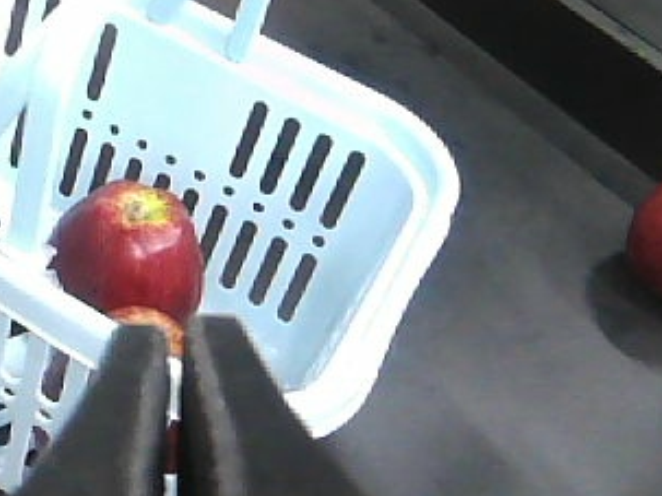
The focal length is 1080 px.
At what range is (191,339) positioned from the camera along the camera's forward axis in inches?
4.41

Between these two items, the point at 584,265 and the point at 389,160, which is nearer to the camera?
the point at 389,160

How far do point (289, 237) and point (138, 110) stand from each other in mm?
94

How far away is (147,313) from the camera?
0.443 m

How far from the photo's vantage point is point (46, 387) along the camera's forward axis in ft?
1.370

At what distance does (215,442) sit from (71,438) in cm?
1.2

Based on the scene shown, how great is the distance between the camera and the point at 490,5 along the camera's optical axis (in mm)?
832

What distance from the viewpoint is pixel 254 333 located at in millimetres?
544

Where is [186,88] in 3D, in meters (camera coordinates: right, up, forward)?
(-0.066, 0.073, 0.490)

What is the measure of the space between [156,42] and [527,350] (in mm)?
271

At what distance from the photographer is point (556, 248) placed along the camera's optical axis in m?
0.693

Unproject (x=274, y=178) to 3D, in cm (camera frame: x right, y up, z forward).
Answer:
(-3.3, 4.0, 62.7)

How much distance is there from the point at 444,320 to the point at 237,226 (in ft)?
0.488

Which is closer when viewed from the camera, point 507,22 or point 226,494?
point 226,494

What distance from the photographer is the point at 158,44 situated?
483 mm

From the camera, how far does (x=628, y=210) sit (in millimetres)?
747

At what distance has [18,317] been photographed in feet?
1.109

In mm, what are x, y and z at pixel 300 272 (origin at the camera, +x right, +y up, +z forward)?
(-17, -13, 589)

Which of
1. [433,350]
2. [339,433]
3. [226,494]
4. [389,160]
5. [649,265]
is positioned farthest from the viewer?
[649,265]

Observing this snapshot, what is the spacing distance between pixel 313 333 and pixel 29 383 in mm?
171

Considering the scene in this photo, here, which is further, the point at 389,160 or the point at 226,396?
the point at 389,160

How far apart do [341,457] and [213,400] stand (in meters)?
0.433

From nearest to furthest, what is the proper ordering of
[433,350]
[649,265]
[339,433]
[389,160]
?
[389,160] < [339,433] < [433,350] < [649,265]
